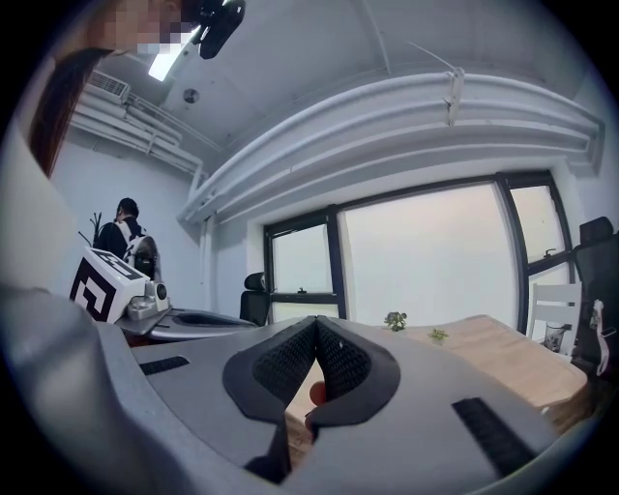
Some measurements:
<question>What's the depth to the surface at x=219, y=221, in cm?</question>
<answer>189.1 cm</answer>
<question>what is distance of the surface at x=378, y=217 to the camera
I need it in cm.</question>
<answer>128.0 cm</answer>
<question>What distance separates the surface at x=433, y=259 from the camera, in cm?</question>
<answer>102.6 cm</answer>
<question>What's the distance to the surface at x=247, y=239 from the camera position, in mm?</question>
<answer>1540 mm</answer>
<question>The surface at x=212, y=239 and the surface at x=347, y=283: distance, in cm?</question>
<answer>180.4 cm</answer>
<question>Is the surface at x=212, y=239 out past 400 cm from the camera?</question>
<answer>no</answer>
